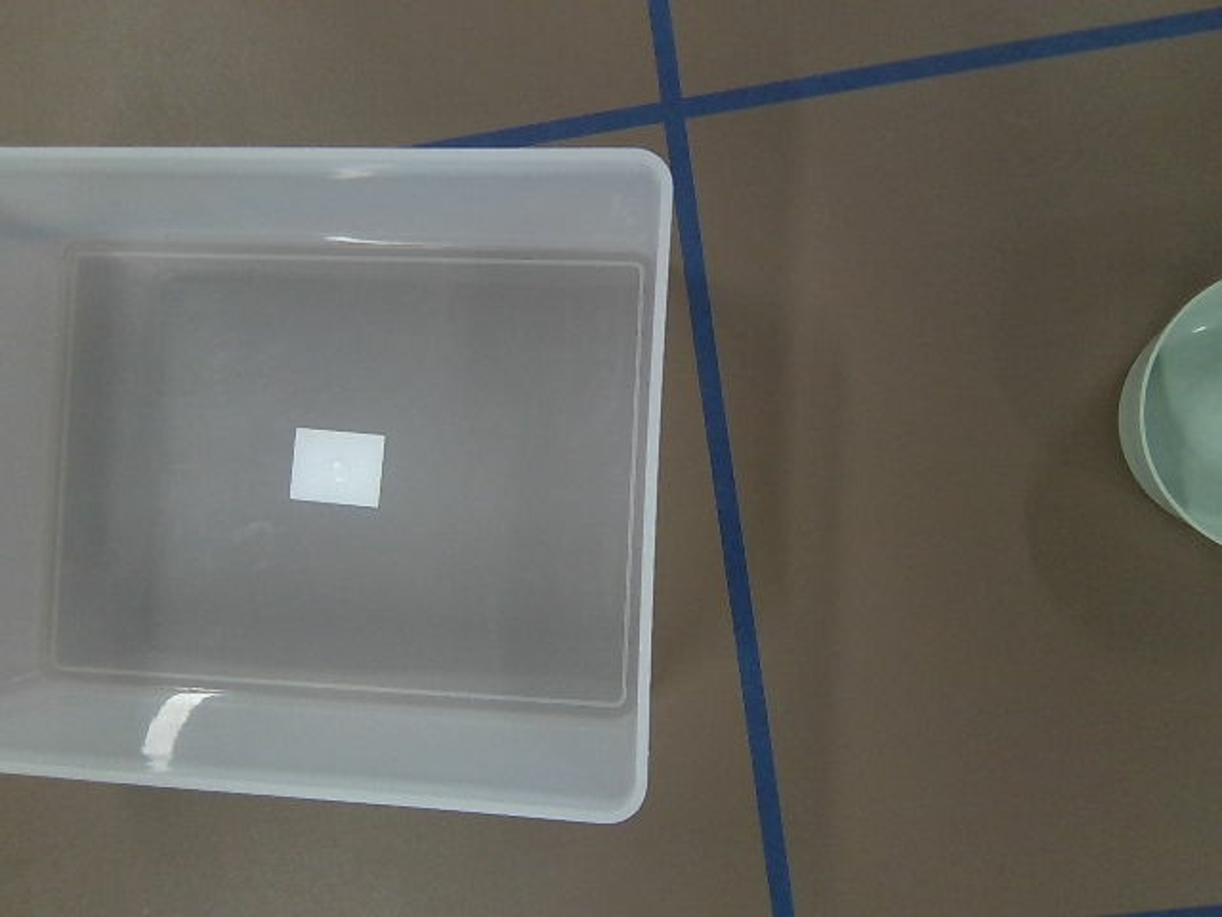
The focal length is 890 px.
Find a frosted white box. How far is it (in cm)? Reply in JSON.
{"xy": [214, 629], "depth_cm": 43.4}
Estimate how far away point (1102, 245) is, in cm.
40.0
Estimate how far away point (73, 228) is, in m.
0.432
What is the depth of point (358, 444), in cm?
43.1
